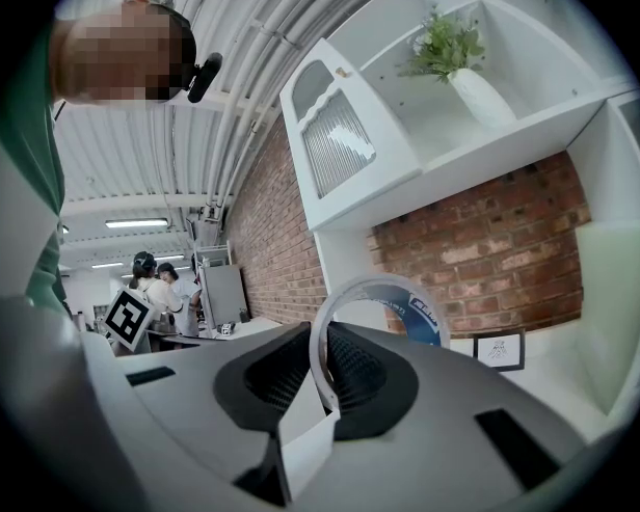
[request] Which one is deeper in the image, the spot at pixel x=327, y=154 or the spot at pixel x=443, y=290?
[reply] The spot at pixel x=443, y=290
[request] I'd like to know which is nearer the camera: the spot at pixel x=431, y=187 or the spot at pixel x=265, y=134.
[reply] The spot at pixel x=431, y=187
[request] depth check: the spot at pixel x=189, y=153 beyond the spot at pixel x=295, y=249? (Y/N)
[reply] Y
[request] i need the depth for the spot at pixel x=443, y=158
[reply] 18.1 centimeters
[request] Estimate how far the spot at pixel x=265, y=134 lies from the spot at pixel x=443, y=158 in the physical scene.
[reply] 181.4 centimeters
